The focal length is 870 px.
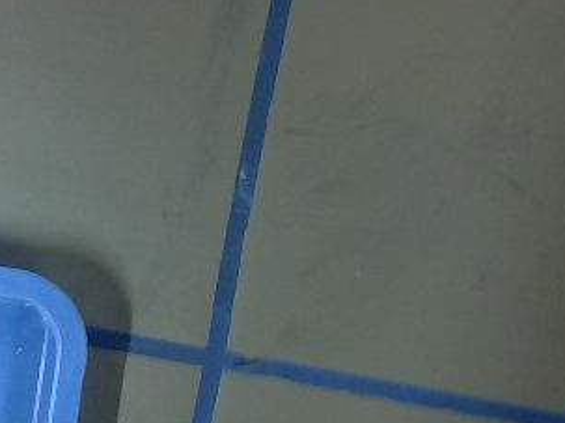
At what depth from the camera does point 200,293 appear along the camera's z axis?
16.97 inches

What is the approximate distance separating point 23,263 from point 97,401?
0.261 feet

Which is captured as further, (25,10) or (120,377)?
(120,377)

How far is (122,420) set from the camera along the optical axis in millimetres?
441

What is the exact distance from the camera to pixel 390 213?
0.43m

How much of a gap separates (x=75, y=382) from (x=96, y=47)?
0.16 meters

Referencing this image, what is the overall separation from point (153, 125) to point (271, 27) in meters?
0.07

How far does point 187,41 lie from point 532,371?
23.8 cm

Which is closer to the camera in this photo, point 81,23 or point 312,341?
point 81,23

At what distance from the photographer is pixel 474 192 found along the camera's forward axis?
42.6 centimetres

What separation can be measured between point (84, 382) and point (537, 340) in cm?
22.9

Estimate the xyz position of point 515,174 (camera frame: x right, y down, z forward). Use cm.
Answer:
(11.3, -1.8, 42.4)

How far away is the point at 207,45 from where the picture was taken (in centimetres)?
41.2

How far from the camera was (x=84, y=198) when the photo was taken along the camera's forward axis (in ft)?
1.39

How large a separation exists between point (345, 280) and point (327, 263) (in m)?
0.01

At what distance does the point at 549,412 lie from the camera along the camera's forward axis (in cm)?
44.4

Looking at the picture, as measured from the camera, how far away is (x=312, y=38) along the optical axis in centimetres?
41.2

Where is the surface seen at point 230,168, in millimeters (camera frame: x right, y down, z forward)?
(-25, -21, 422)

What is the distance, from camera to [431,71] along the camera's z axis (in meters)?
0.42

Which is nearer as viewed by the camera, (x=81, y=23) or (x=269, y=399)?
(x=81, y=23)

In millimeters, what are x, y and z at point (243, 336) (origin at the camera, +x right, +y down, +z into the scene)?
(-20, 63, 435)
